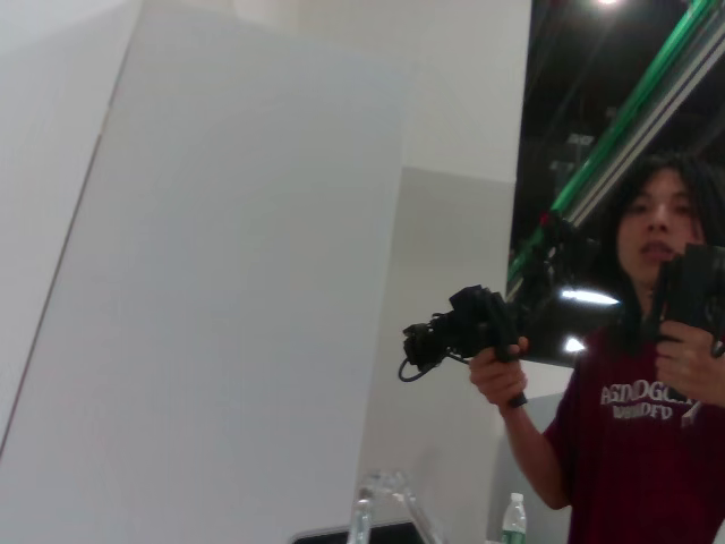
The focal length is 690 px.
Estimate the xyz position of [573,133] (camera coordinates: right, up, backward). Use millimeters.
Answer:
(2050, 1336, -6514)

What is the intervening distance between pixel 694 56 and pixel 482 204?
283.7cm

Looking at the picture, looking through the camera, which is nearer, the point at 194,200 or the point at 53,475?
the point at 53,475

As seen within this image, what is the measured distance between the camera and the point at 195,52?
97.6 cm

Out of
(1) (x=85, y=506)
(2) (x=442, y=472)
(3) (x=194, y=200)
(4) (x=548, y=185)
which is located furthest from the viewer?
(4) (x=548, y=185)

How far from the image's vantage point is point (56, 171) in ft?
2.634

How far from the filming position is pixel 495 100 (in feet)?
7.941

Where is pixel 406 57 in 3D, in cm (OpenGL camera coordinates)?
(18.2, 77.9, -247.0)

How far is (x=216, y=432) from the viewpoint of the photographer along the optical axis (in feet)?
2.636

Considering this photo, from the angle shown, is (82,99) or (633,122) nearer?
(82,99)

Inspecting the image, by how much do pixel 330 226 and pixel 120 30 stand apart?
0.386 m

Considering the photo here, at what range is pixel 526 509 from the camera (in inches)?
87.21

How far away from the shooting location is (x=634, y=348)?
1.253 metres

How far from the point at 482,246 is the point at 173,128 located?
143.2cm

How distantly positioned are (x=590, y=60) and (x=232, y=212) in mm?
5276

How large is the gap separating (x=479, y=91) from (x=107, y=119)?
1.764 metres

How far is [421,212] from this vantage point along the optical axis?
2.239 metres

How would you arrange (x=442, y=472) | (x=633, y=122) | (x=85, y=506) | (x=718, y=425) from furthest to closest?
(x=633, y=122) → (x=442, y=472) → (x=718, y=425) → (x=85, y=506)

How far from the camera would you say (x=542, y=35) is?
546.8 centimetres

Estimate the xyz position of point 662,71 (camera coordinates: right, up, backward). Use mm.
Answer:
(2017, 1339, -4582)

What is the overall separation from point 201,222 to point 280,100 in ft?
0.726

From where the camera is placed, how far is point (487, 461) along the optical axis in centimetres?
193.4

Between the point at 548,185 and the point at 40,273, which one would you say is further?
the point at 548,185
